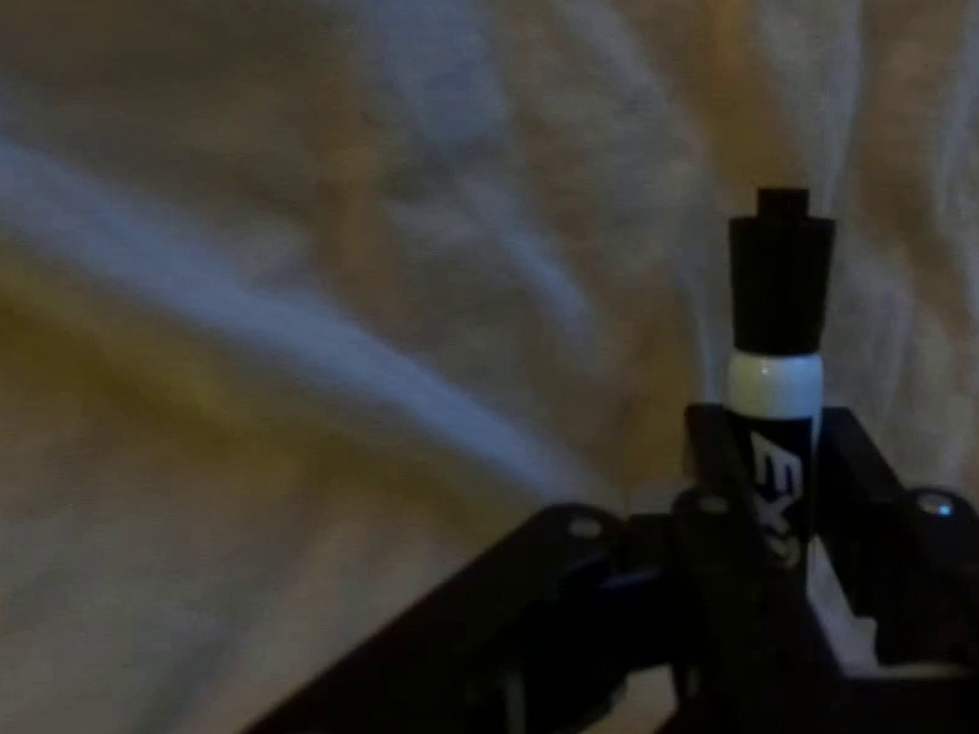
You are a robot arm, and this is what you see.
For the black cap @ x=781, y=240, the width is 1.5 centimeters.
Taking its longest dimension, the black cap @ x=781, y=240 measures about 2.7 centimeters.
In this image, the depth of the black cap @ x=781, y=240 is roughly 14.4 centimeters.
